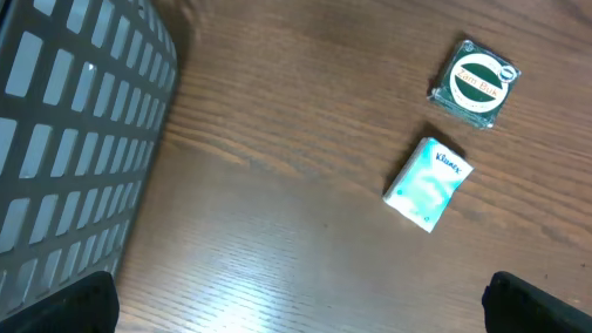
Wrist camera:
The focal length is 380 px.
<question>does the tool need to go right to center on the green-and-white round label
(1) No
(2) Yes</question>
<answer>(2) Yes</answer>
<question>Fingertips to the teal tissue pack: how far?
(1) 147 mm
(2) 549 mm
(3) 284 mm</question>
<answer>(3) 284 mm</answer>
